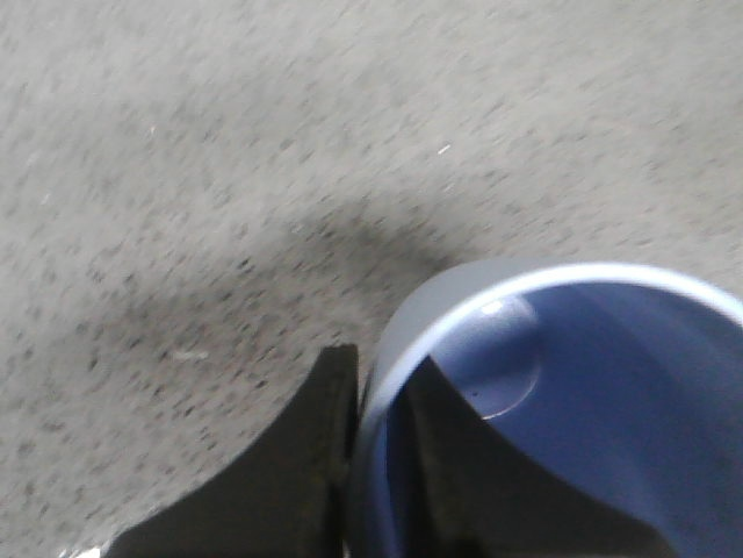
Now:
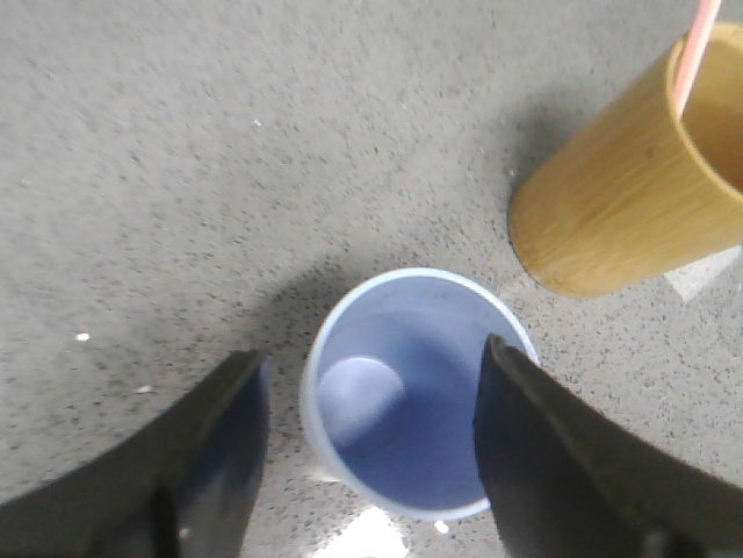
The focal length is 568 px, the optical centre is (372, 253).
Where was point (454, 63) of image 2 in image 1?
out of view
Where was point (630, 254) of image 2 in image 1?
out of view
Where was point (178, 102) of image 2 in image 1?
out of view
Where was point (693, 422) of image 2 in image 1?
out of view
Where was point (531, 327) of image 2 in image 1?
out of view
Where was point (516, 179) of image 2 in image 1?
out of view
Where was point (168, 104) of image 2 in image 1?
out of view
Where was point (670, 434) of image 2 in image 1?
out of view
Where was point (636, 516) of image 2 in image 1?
on the gripper
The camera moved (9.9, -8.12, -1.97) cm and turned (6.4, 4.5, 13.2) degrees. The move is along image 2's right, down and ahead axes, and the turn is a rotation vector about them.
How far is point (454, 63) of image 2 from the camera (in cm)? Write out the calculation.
Match in image 1: out of view, so can't triangulate
Depth by eye ≈ 35.4 cm
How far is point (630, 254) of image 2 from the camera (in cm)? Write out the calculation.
Match in image 1: out of view, so can't triangulate
Depth by eye ≈ 24.7 cm
